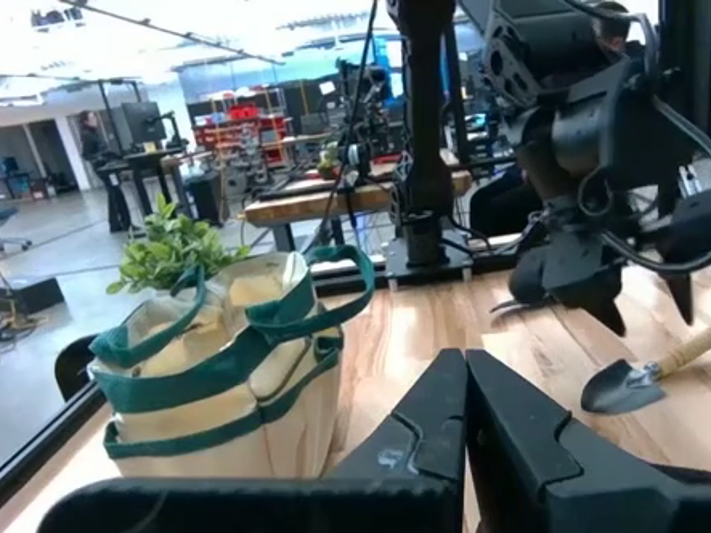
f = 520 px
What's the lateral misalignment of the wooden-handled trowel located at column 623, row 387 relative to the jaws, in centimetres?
Right: 17.1cm
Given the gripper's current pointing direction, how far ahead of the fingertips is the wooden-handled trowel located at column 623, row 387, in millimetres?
Approx. 307mm
